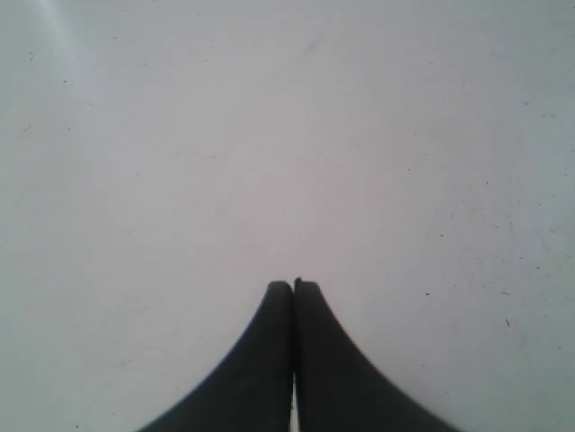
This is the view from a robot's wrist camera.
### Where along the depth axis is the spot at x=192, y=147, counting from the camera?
12.8 in.

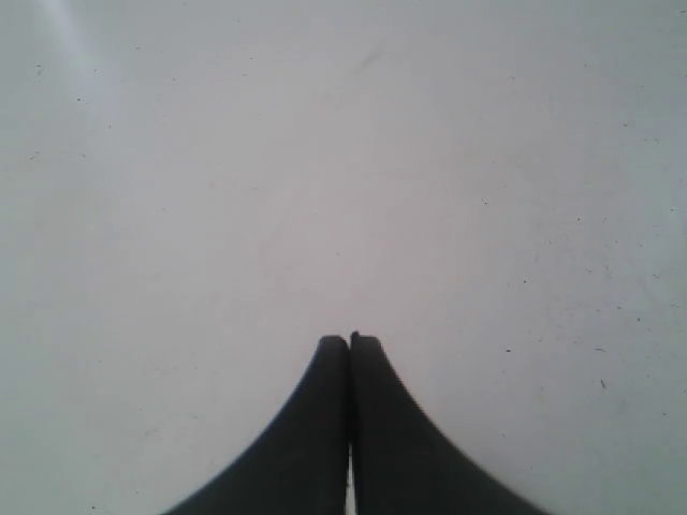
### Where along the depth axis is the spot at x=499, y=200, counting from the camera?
12.0 in.

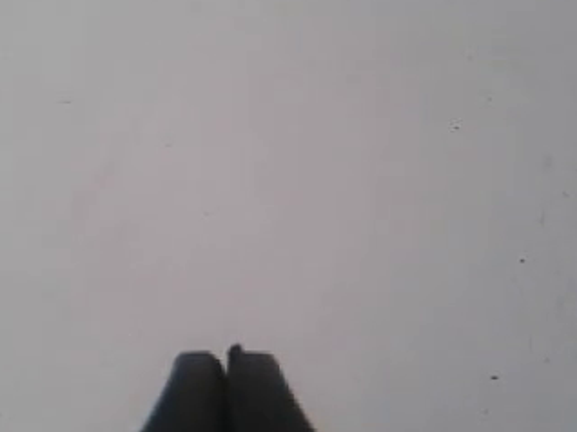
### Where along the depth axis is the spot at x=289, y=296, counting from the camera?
10.5 in.

